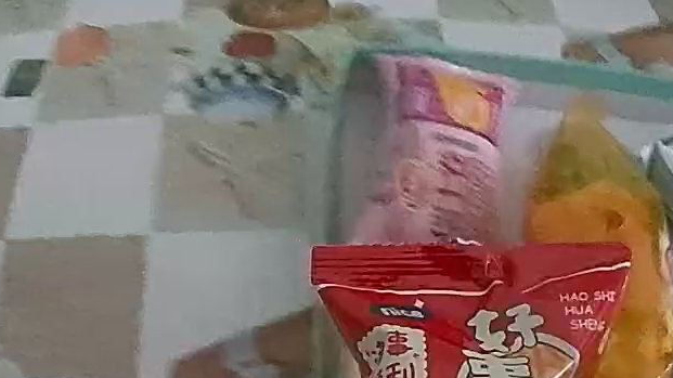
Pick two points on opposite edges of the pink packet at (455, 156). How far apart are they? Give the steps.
Real span ≈ 4.5 cm
Endpoints: (379, 149), (499, 161)
Apparent span = √((499 - 379)² + (161 - 149)²) = 121 px
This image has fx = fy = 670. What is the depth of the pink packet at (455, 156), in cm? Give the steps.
Distance from the camera = focal length · real span / apparent span = 670 · 4.5 / 121 = 24.9 cm
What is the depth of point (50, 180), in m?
0.251
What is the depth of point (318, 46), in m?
0.305
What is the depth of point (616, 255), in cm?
14.6
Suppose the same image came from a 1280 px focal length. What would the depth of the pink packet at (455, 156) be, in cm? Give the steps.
Distance from the camera = focal length · real span / apparent span = 1280 · 4.5 / 121 = 47.6 cm
